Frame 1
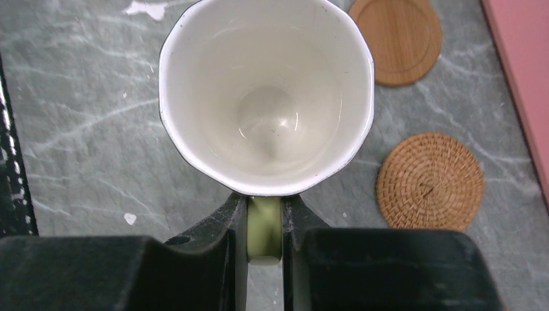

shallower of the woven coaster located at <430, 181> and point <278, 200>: Point <278, 200>.
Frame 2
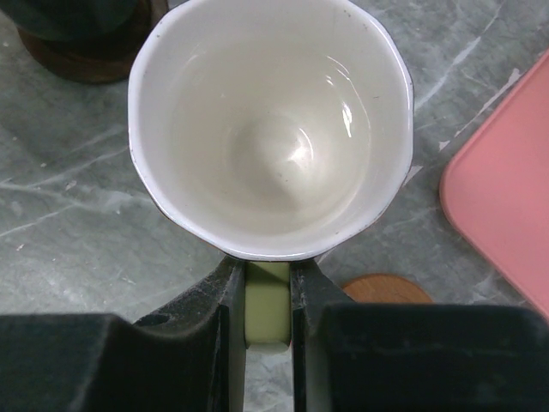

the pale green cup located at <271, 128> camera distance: 13.4 centimetres.
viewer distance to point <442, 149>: 25.8 centimetres.
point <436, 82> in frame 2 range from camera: 26.3 centimetres.
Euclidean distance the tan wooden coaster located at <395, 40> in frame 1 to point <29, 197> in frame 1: 33.6 centimetres.
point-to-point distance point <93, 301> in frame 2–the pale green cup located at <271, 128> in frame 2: 16.2 centimetres.
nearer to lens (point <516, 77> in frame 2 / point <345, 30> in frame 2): Point <345, 30> in frame 2.
